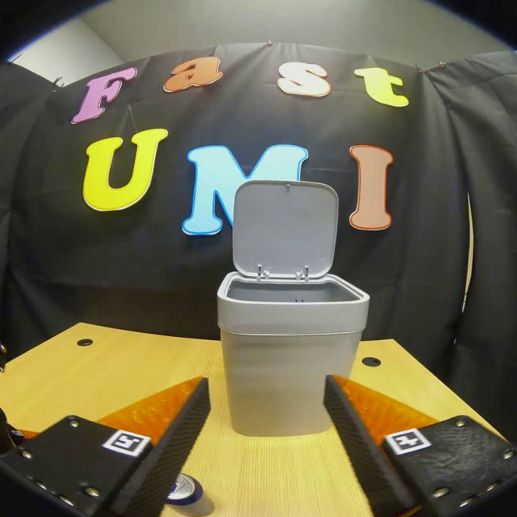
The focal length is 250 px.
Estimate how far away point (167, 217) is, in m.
0.643
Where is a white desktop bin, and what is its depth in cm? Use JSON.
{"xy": [293, 311], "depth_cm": 28.0}
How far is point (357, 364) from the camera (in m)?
0.614
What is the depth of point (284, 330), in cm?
28.4
